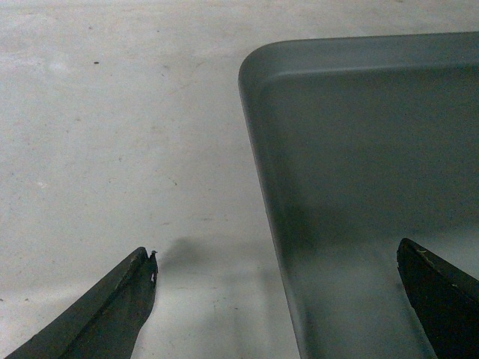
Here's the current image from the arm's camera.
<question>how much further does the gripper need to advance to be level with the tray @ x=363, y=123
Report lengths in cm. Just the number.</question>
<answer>7.2</answer>
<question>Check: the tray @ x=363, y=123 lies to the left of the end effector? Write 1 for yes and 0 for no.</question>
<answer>0</answer>
